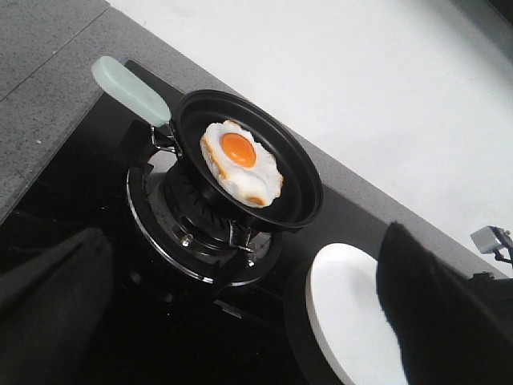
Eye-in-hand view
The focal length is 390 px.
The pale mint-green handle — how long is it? approximately 0.063 metres
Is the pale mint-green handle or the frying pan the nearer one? the pale mint-green handle
